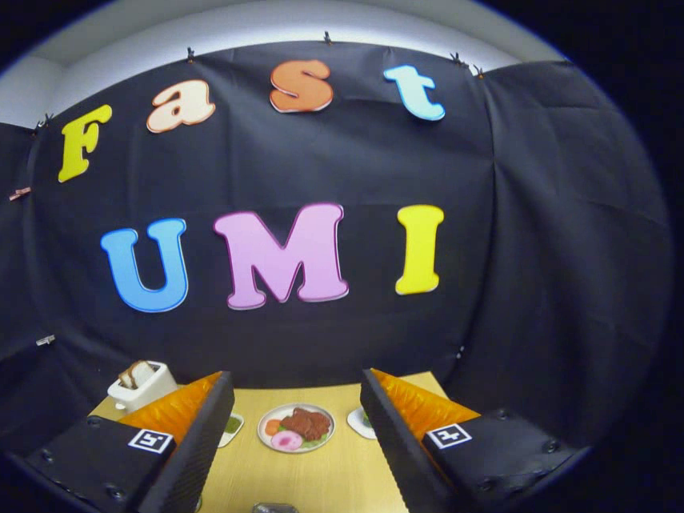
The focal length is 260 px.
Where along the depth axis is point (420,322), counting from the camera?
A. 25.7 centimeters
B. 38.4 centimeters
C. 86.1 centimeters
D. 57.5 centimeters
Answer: C
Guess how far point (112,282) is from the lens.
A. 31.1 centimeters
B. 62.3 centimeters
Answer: B
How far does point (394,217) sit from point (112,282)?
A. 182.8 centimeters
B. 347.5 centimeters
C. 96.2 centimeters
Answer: C
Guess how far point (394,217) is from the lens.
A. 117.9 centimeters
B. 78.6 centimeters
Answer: B
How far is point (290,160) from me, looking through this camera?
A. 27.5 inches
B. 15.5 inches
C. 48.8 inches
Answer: A
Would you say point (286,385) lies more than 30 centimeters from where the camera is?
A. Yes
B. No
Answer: A
